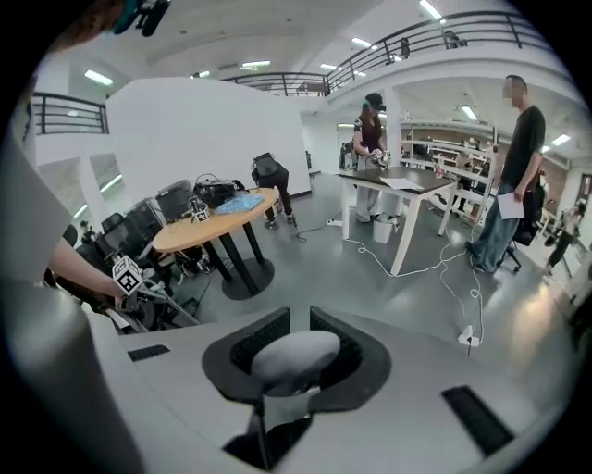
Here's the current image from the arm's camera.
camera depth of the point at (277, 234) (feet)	6.6
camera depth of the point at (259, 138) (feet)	7.9
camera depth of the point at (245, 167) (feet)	8.4
